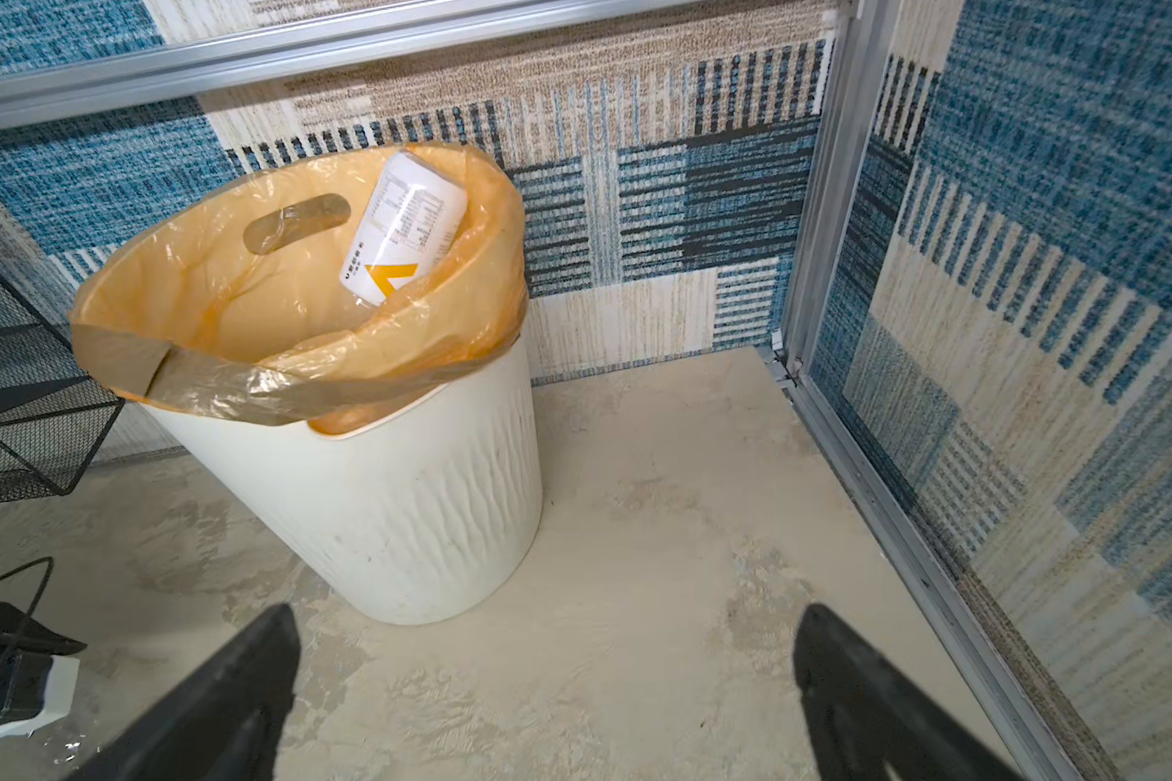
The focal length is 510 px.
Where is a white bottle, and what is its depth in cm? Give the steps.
Position in the image: (414, 215)
Opposite edges: (375, 304), (433, 168)
Span in pixels = √((433 - 375)² + (304 - 168)²) = 148 px
True span ≈ 10.1 cm
Distance from the camera = focal length × true span / span in pixels = 510 × 10.1 / 148 = 34.8 cm
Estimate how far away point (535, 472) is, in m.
0.463
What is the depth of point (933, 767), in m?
0.064
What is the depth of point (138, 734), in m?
0.066
